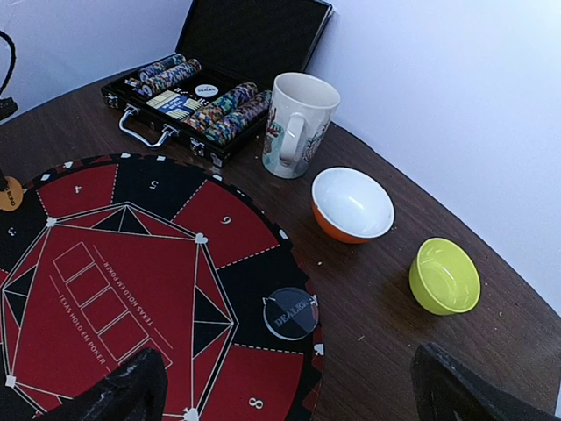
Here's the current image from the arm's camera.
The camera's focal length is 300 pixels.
(1) Where do I need to move, side to side and up and down, to be pointing at the mug at pixel (296, 88) in cm? Round it. Use signs: + is right and down.
Solution: [+2, -9]
(2) What advance is still needed to bring the fingertips level with the mug at pixel (296, 88) in cm? Round it.
Solution: 39
